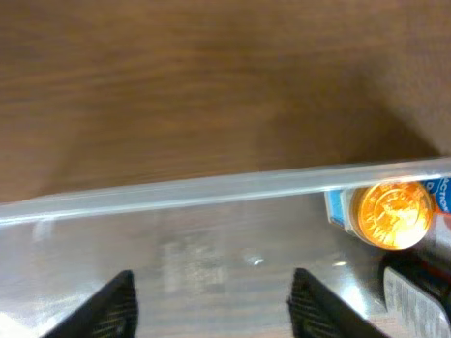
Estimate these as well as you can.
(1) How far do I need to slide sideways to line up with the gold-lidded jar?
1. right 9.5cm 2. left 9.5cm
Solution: 1
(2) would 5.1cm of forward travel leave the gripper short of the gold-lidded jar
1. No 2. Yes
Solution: 2
